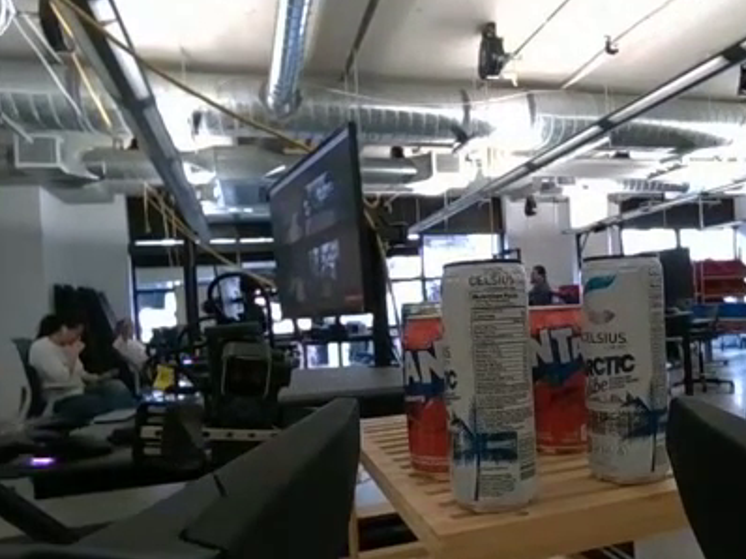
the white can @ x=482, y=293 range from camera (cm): 37.3
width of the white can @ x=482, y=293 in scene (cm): 5.3
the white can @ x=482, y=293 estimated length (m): 0.153
